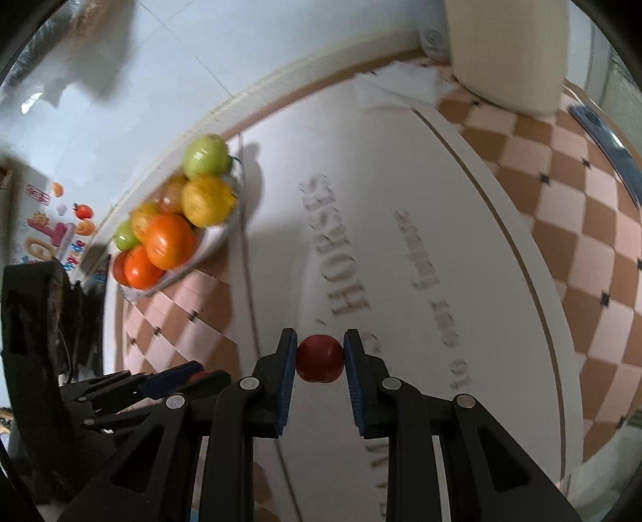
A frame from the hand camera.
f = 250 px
- What's the depth to the surface at (412, 214)? A rough figure will do.
- 7 in
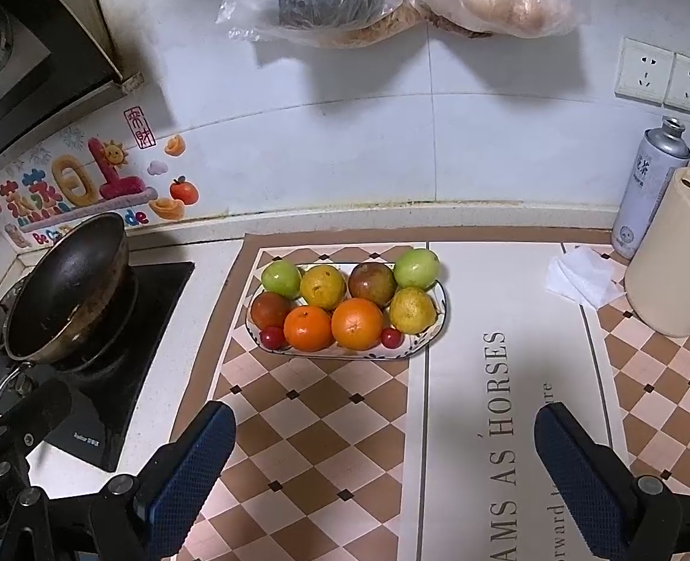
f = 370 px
- What's the depth to the surface at (171, 262)? A rough figure will do.
- 27 in
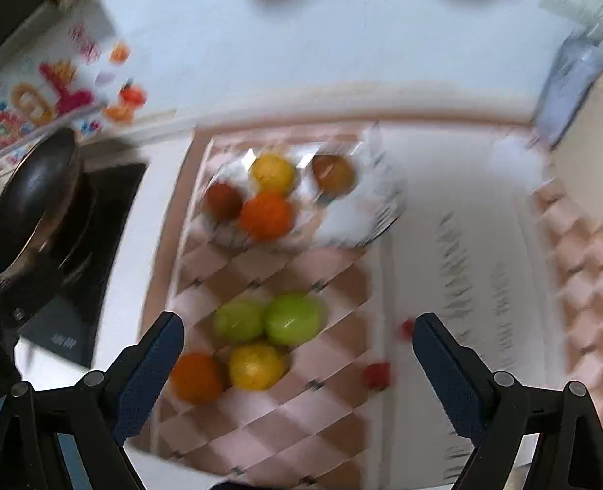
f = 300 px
- What's the depth to the surface at (127, 114)? A rough figure will do.
- 20 in
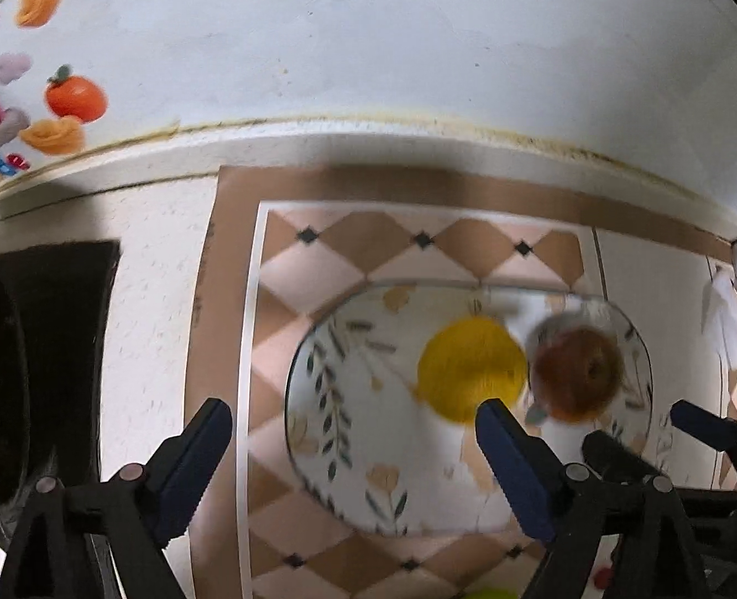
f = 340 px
- What's the depth to the surface at (380, 136)? A rough figure will do.
- 9 in
